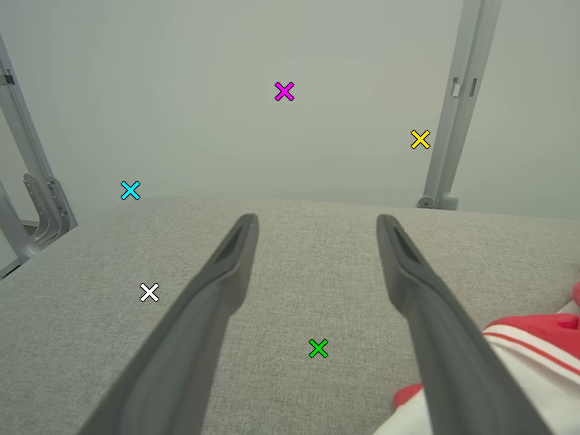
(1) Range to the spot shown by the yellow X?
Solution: 24.3 in
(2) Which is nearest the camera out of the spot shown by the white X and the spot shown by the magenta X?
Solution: the spot shown by the white X
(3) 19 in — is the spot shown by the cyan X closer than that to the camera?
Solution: no
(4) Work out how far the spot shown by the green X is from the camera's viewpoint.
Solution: 8.2 in
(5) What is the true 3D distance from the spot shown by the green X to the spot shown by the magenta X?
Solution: 21.3 in
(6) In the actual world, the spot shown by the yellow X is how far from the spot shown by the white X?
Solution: 23.0 in
